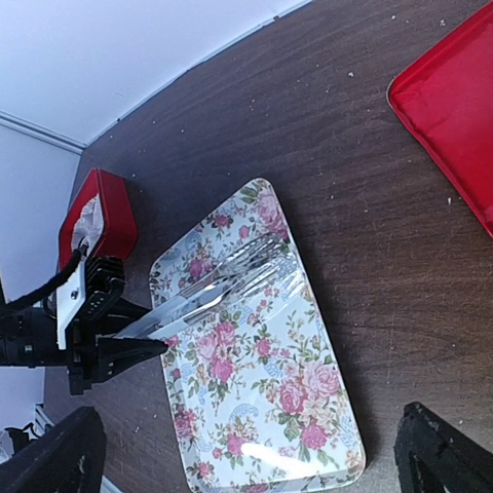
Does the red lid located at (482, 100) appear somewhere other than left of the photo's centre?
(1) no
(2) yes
(2) yes

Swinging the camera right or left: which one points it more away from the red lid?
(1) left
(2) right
(1) left

